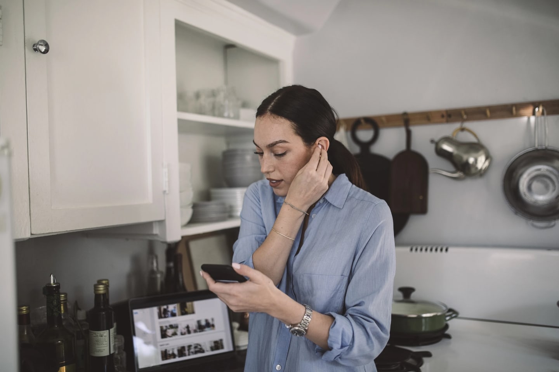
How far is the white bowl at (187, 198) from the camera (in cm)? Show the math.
Edge pixels: (186, 189), (186, 206)
Real span ≈ 6.5 cm
Span in the image = 206 - 189 = 17 px
Focal length ≈ 450 px
Depth = focal length · real span / span in the image = 450 · 6.5 / 17 = 172.1 cm
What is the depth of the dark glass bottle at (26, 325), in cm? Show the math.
Edge pixels: (25, 305), (26, 344)
Real span ≈ 10.3 cm
Span in the image = √((26 - 25)² + (344 - 305)²) = 39 px
Depth = focal length · real span / span in the image = 450 · 10.3 / 39 = 118.8 cm
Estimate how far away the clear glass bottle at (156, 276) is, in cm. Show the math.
Edge pixels: (155, 253), (153, 294)
Real span ≈ 16.2 cm
Span in the image = √((155 - 153)² + (294 - 253)²) = 41 px
Depth = focal length · real span / span in the image = 450 · 16.2 / 41 = 177.8 cm
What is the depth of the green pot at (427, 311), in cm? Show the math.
Edge pixels: (391, 314), (458, 314)
Real span ≈ 25.2 cm
Span in the image = 458 - 391 = 67 px
Depth = focal length · real span / span in the image = 450 · 25.2 / 67 = 169.3 cm
